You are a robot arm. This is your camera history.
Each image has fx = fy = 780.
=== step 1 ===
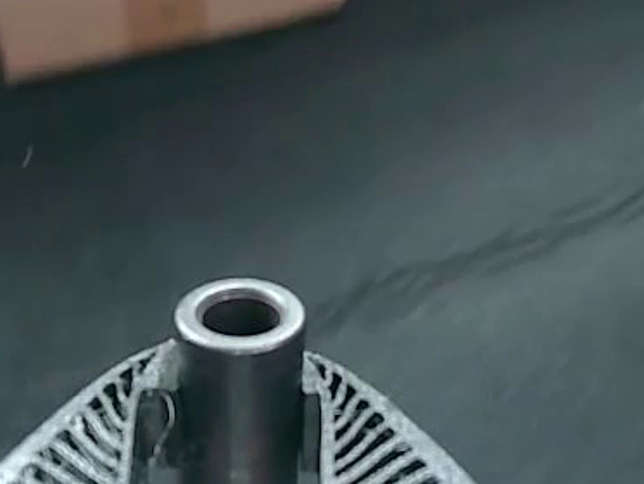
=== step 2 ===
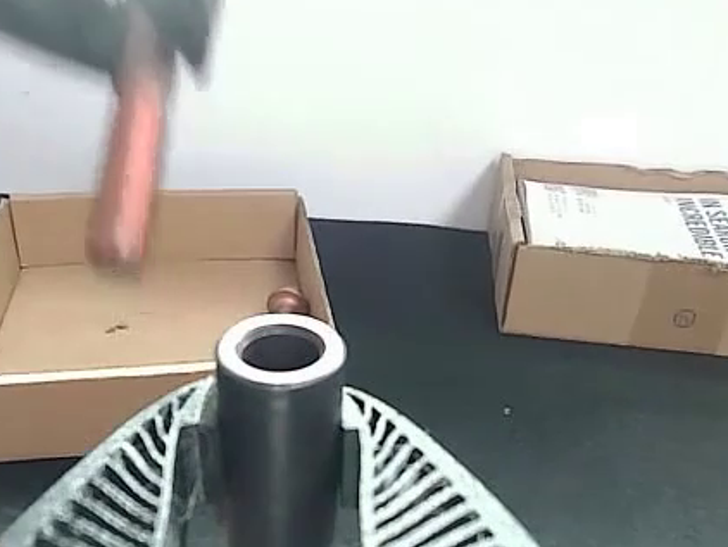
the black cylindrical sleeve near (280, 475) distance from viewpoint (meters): 0.12
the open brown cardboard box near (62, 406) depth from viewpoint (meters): 0.29
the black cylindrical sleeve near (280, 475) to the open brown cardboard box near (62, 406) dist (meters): 0.20
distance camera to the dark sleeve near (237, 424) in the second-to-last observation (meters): 0.12
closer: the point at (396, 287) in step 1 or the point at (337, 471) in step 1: point at (337, 471) in step 1
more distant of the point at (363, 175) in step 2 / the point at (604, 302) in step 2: point at (363, 175) in step 2
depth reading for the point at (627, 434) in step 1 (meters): 0.33
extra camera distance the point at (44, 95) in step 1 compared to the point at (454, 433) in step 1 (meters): 0.13
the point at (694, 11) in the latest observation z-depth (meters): 0.44
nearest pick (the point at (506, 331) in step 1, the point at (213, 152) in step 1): point at (506, 331) in step 1
